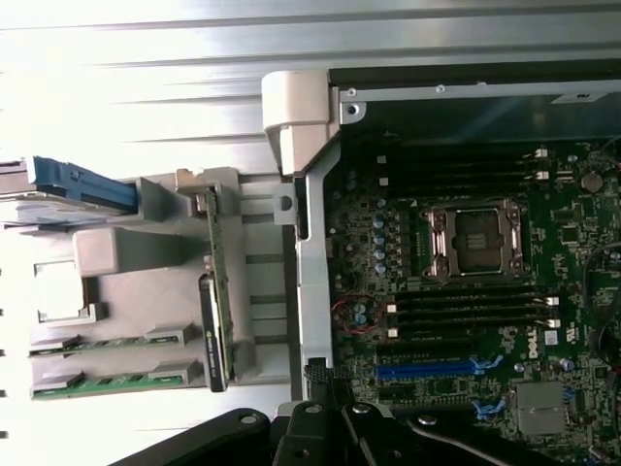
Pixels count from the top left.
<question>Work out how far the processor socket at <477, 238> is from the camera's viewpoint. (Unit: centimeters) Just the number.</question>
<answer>35.5</answer>
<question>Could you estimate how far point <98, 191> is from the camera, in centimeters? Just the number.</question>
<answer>28.0</answer>
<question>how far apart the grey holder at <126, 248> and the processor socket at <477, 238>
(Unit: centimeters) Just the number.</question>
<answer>29.6</answer>
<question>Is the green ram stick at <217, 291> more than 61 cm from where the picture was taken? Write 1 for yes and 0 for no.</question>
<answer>0</answer>
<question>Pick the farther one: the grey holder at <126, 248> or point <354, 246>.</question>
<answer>point <354, 246></answer>
